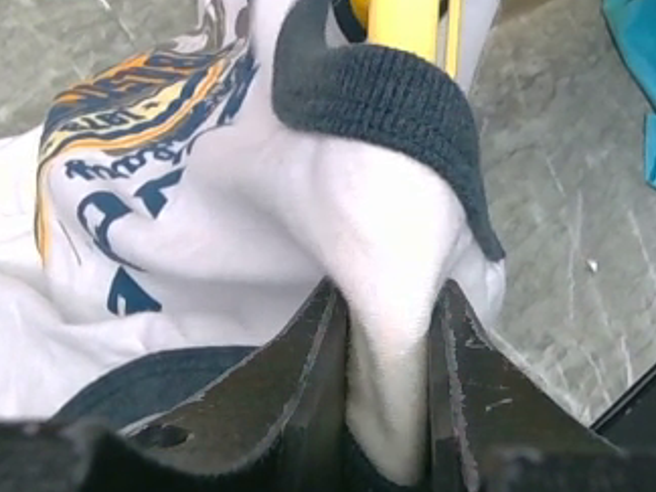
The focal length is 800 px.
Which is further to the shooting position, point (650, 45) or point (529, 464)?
point (650, 45)

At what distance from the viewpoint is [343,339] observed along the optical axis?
116mm

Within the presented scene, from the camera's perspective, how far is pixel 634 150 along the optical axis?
0.546m

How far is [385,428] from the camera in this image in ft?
0.390

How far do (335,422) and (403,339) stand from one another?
2.3 centimetres

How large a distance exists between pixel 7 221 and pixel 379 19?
0.967ft

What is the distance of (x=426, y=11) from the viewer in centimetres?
12.6

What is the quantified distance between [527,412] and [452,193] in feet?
0.159

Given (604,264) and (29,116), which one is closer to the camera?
(29,116)

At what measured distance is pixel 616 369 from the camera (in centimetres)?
47.6

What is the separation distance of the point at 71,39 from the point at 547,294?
316 millimetres

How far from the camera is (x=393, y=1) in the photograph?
0.126 meters

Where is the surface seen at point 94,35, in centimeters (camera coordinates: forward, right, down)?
(46.3, -13.2, -12.0)

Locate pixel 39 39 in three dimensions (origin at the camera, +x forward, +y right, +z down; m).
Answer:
(0.453, -0.158, -0.115)

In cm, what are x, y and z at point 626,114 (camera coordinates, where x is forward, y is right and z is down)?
(55.8, 22.0, -9.7)

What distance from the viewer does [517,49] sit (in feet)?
1.806

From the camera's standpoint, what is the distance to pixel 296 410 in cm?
8.6

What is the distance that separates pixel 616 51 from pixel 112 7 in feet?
1.187

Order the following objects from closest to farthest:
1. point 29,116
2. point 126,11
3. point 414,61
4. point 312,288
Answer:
point 414,61
point 312,288
point 29,116
point 126,11

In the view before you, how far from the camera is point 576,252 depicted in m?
0.500

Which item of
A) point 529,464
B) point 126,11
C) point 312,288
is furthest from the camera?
point 126,11
